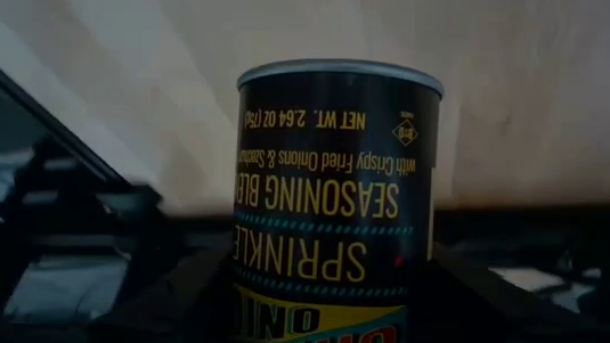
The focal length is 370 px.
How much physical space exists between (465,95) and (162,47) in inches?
6.25

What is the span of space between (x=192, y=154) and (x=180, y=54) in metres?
0.09

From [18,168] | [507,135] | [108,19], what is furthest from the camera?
[18,168]

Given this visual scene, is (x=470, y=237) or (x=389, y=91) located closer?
(x=389, y=91)

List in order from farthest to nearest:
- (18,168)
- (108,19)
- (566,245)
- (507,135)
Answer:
(18,168) > (566,245) > (507,135) > (108,19)

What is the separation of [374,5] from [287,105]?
0.353ft

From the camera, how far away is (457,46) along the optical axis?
17.2cm

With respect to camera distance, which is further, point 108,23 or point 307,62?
point 108,23

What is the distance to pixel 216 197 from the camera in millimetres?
319

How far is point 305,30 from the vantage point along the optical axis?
17.4cm

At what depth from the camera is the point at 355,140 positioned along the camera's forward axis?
7.3 cm

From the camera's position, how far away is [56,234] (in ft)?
1.31

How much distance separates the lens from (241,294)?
0.08m

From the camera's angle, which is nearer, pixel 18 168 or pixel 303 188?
pixel 303 188

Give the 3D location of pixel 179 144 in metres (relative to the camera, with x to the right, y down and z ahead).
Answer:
(-0.089, -0.019, 0.261)

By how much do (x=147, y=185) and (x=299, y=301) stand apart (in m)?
0.28

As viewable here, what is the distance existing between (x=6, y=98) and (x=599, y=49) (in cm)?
33.3

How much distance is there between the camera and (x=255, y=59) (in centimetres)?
19.1

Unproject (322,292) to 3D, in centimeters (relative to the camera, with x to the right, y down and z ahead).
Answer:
(0.3, 2.3, 7.0)

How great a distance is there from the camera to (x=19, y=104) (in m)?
0.24

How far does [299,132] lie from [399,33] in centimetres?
11.9

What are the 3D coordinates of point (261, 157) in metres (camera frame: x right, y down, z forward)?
(-0.009, -0.003, 0.078)

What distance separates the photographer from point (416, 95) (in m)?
0.08
